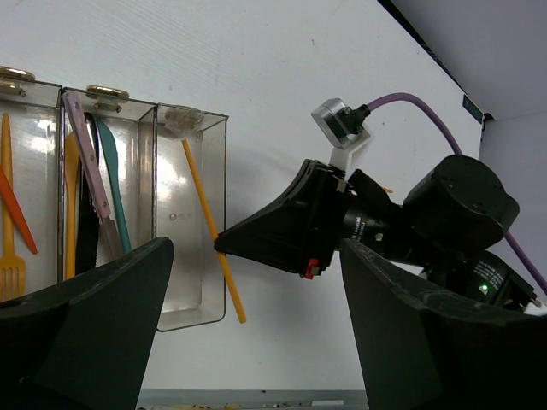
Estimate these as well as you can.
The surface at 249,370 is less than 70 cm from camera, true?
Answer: Yep
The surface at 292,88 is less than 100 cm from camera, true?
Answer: Yep
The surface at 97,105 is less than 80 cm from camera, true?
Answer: Yep
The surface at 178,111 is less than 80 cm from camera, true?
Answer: Yep
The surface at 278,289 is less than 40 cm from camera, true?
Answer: Nope
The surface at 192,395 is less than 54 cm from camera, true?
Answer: Yep
